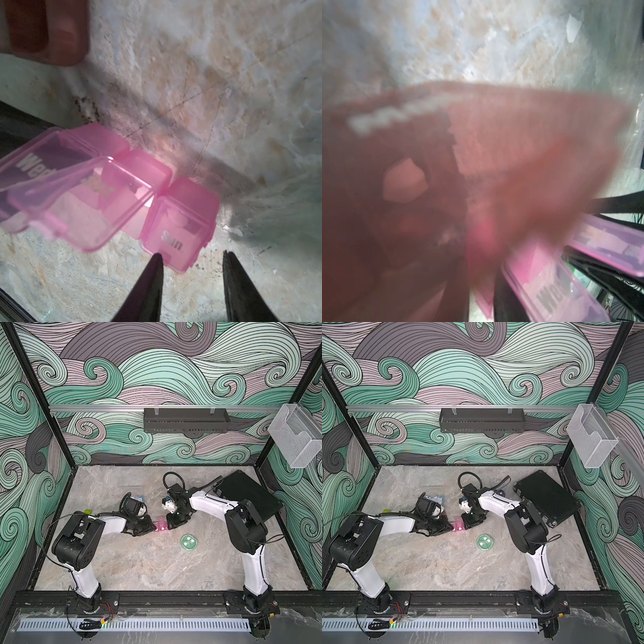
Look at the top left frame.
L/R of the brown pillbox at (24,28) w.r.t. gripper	left
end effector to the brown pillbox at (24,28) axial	4.0cm
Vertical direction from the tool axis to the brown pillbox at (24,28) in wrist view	up
